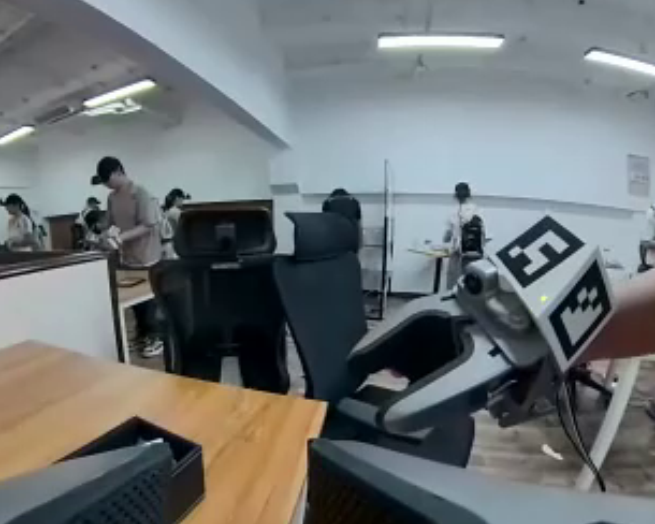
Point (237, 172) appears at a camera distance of 4.57 meters.
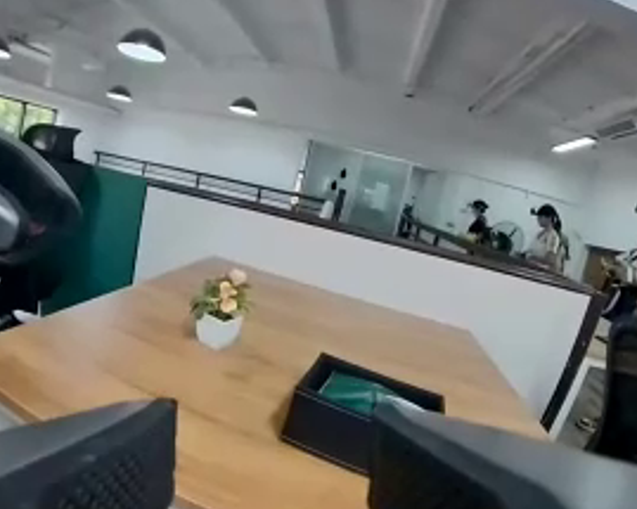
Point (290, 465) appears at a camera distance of 0.44 meters.
